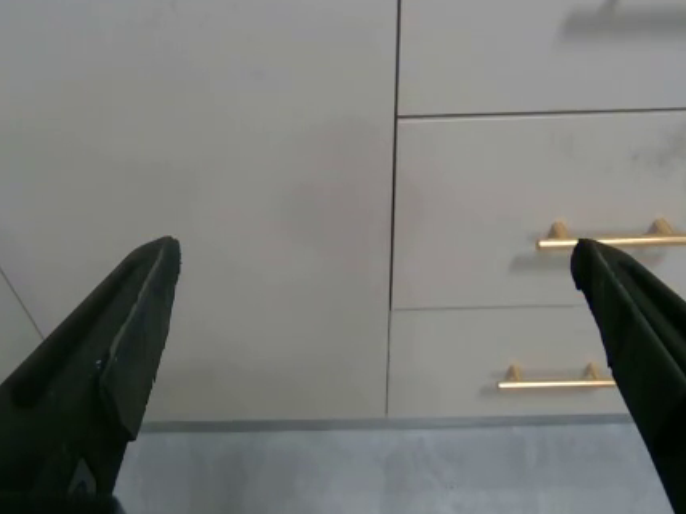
Identify the one closer to the camera: the spot at pixel [84, 61] or the spot at pixel [278, 479].
Answer: The spot at pixel [84, 61]
How far are the spot at pixel [84, 61] and the spot at pixel [358, 329] from each other? Round it.
Answer: 33 cm
Who's closer to the camera, the spot at pixel [603, 455] or the spot at pixel [199, 389]?
Answer: The spot at pixel [199, 389]
Let me know the depth of the spot at pixel [274, 132]. Round it.
Answer: 38 cm
